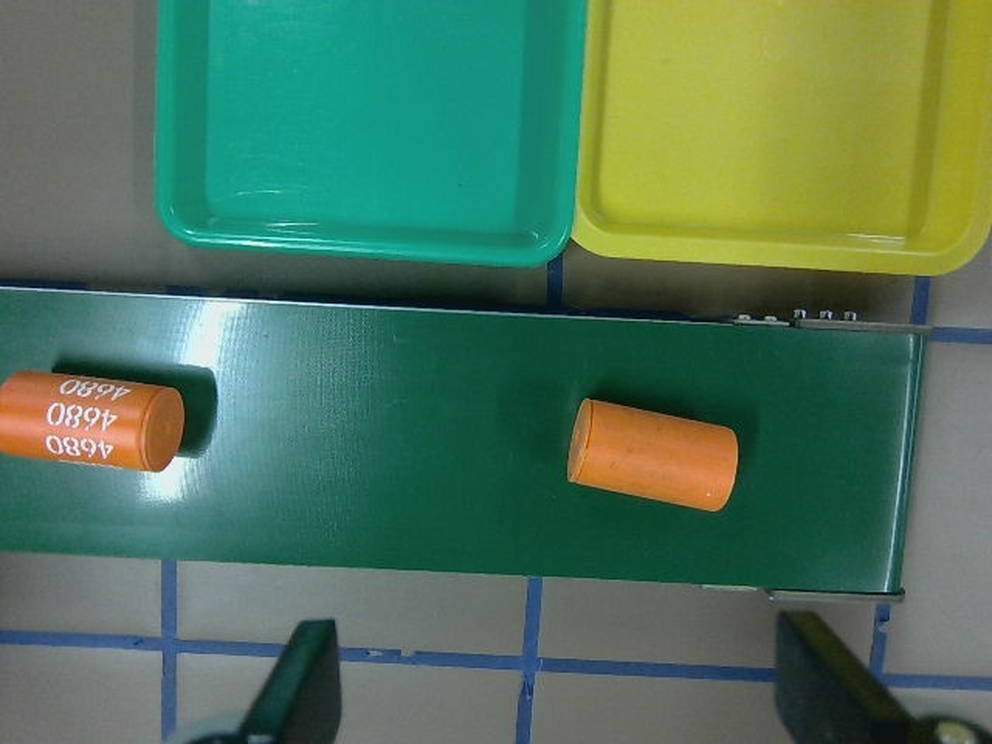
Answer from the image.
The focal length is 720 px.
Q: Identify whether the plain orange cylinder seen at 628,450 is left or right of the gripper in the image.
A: right
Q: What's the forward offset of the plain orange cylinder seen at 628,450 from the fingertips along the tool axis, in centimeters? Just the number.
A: 22.3
